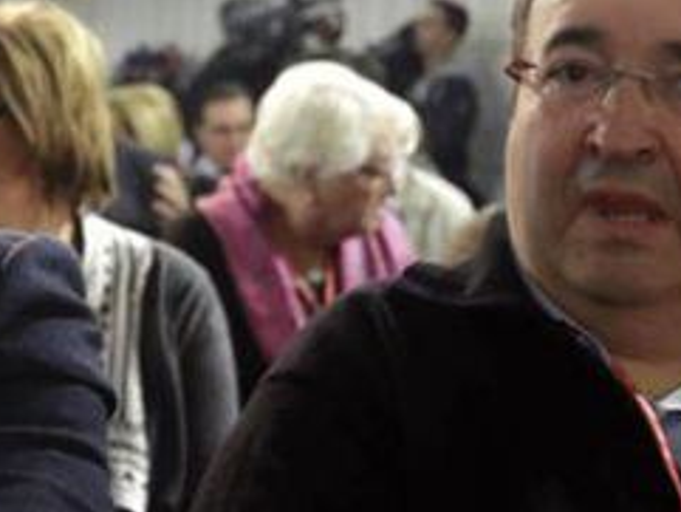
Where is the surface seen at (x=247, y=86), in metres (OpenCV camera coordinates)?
(-0.42, -0.76, 7.84)

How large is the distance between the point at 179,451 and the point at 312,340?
1.01 meters

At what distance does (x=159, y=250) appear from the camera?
105 inches

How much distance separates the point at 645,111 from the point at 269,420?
1.38 feet

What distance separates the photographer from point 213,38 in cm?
1201

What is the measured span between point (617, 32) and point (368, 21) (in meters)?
8.52

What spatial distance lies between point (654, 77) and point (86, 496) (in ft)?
2.09

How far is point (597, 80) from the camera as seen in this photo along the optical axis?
157 cm

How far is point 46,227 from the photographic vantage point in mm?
2640

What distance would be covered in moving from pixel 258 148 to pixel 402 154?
36 centimetres

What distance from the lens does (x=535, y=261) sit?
1.59 m

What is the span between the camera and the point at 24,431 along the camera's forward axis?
1.25 m

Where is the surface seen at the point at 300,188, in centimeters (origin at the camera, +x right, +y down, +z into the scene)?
(-9, -14, 372)

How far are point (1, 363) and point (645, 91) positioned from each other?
630mm

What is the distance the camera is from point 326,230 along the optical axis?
375 centimetres

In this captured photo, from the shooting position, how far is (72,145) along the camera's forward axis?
265 centimetres

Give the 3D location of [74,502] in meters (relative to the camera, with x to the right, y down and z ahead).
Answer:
(-0.19, 0.18, 1.24)

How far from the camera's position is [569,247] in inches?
61.7
